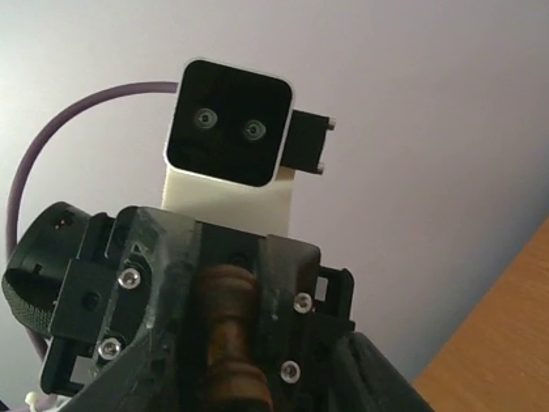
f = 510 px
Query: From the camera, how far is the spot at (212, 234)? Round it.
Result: About 17 cm.
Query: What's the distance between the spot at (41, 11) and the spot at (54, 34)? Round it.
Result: About 3 cm.
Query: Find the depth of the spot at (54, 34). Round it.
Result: About 62 cm.
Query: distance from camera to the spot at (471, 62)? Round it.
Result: About 69 cm.
